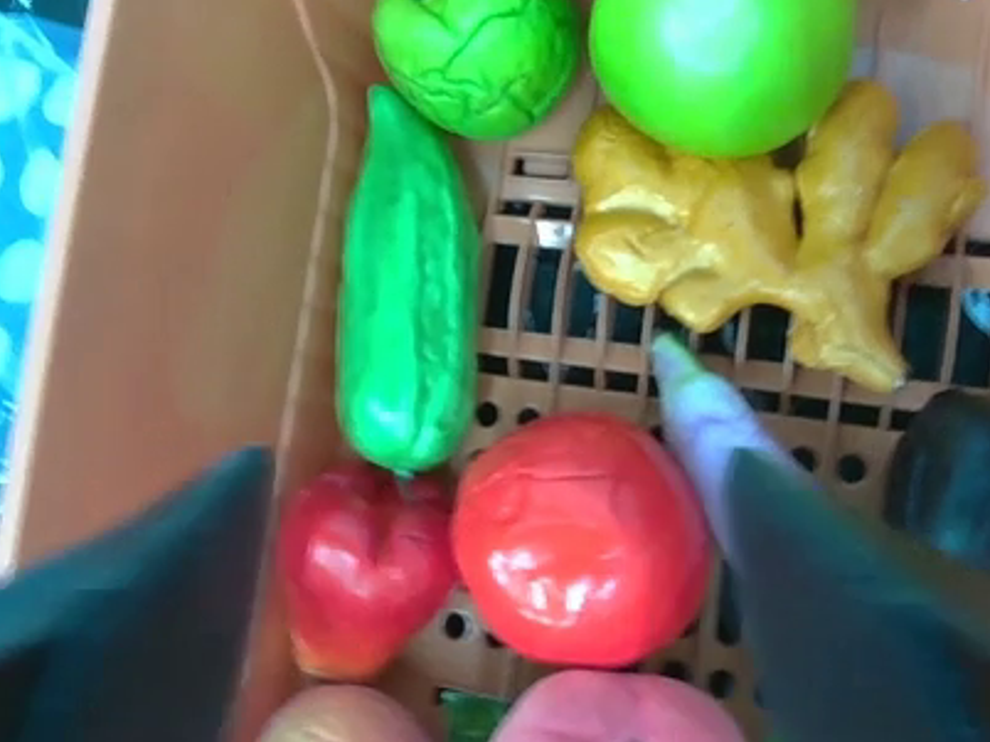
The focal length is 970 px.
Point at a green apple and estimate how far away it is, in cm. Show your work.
Pixel: (725, 11)
Edge pixels: (592, 18), (855, 18)
Span in the image = 855 - 592 = 263 px
Real span ~ 7.5 cm
Distance = focal length * real span / span in the image = 970 * 7.5 / 263 = 27.7 cm
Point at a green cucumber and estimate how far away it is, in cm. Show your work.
Pixel: (412, 240)
Edge pixels: (405, 472), (412, 109)
Span in the image = sqrt((412 - 405)**2 + (472 - 109)**2) = 363 px
Real span ~ 12.3 cm
Distance = focal length * real span / span in the image = 970 * 12.3 / 363 = 32.9 cm
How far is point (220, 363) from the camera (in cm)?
29.4
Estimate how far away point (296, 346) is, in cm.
32.9
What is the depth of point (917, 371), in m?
0.31
